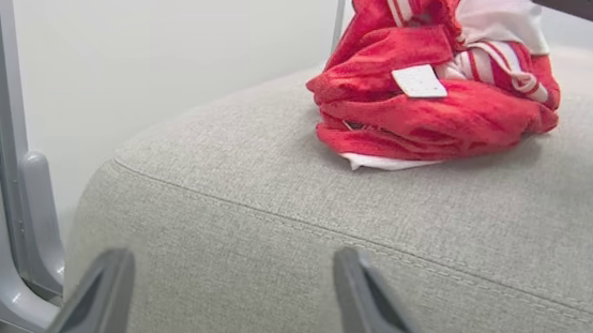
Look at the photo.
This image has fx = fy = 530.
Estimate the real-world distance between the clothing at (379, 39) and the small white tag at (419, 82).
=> 4.6cm
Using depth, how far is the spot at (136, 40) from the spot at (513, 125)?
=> 59.6cm
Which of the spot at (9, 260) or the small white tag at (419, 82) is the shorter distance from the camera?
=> The small white tag at (419, 82)
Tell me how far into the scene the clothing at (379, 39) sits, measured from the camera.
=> 37.0cm
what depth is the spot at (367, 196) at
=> 33.2cm
